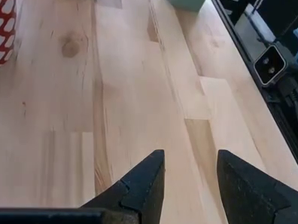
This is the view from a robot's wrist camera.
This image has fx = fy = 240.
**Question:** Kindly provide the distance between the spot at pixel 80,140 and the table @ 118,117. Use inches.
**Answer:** About 1.7in

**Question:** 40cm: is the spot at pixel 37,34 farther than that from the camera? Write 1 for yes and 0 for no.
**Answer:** 0

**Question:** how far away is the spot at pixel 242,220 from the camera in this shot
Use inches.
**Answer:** About 2.9in

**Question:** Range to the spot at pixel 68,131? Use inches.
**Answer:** About 8.4in

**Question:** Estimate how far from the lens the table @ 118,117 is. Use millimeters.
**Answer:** About 238mm

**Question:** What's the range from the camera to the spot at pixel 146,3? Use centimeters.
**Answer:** About 38.6cm

